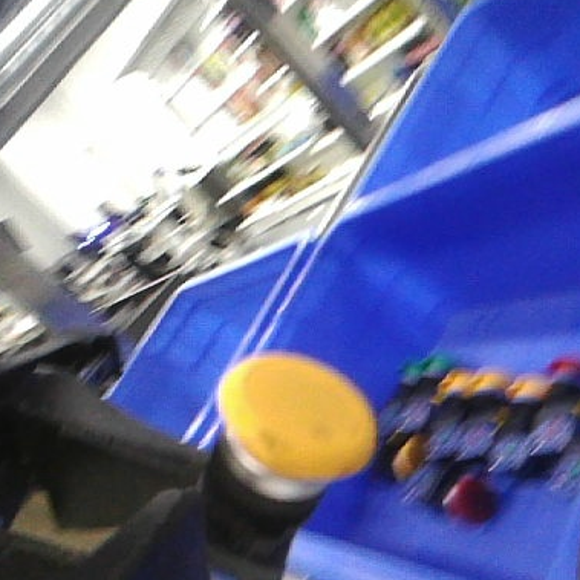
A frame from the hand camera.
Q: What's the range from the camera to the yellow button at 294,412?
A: approximately 16.5 cm
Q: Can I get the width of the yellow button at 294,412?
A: approximately 3.7 cm
